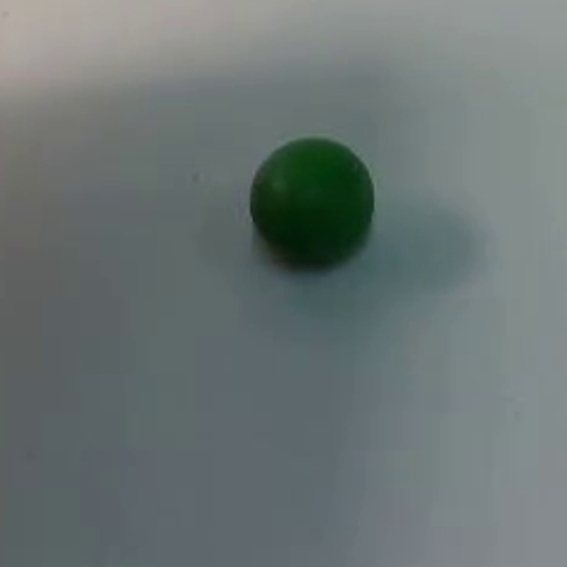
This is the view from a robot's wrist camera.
Q: How wide does the ball measure, in inches?
A: 1.7
